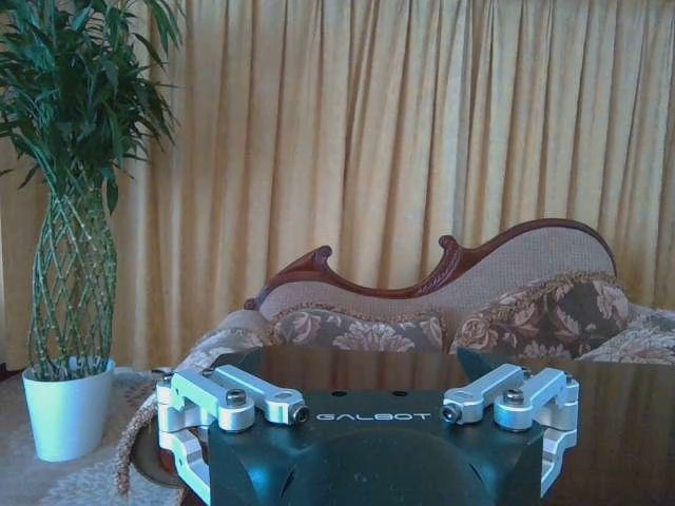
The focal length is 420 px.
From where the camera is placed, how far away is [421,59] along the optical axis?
7.652 ft

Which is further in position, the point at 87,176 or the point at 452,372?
the point at 87,176

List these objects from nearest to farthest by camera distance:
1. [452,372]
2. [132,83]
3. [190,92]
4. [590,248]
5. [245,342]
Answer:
[452,372]
[245,342]
[132,83]
[590,248]
[190,92]

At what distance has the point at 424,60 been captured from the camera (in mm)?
2331

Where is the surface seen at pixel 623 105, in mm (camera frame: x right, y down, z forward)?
(1671, -898, 2423)

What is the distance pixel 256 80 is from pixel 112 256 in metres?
1.227

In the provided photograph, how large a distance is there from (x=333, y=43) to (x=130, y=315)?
1916 mm

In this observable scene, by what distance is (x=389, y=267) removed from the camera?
2.454 metres

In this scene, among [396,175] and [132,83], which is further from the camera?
[396,175]

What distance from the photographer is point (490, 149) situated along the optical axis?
2.405m

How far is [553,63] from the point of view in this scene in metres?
2.394

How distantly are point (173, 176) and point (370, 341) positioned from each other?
1486mm

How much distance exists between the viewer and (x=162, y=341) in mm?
2413

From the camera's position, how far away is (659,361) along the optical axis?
4.303 feet

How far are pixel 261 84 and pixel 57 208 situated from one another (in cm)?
122.6

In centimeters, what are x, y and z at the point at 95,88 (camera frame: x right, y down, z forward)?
(-92.9, -65.0, 156.9)

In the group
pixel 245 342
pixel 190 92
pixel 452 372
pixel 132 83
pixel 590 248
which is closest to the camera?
pixel 452 372

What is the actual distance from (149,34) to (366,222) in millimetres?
1564

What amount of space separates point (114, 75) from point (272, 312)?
106.8cm

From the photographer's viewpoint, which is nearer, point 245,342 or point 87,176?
point 245,342

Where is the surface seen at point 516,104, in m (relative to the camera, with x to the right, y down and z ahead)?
(1.027, -0.893, 2.401)

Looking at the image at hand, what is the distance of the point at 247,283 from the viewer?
242.2 centimetres

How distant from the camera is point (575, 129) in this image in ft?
7.966
